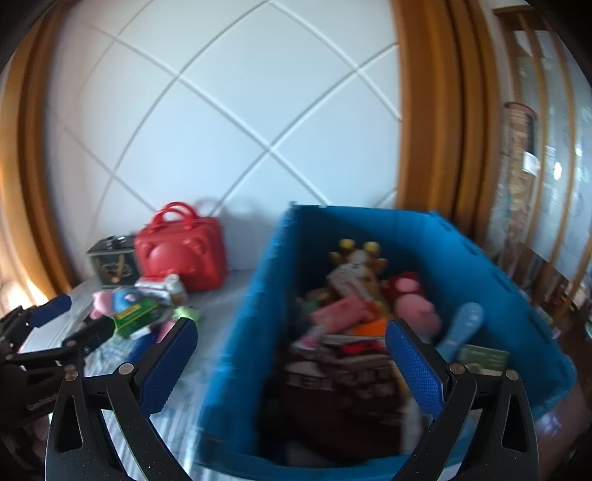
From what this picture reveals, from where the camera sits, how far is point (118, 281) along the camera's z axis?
25.25 inches

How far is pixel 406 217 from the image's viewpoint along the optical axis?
1.564ft

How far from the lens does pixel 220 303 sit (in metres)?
0.650

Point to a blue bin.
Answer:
(237, 352)

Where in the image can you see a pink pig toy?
(414, 307)

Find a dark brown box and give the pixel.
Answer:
(344, 385)

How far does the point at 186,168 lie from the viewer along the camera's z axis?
55.0 centimetres

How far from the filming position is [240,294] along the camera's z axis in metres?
0.685

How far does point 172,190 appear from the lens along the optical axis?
56.8 cm

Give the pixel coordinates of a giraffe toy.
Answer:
[357,266]

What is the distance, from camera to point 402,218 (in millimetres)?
480

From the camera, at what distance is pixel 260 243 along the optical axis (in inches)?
26.90
